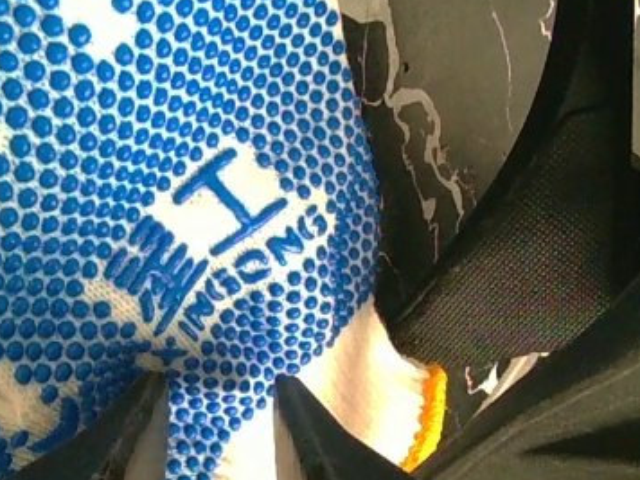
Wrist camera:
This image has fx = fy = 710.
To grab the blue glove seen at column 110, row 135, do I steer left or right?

left

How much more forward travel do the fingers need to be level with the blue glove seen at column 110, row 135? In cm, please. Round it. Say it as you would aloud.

two centimetres

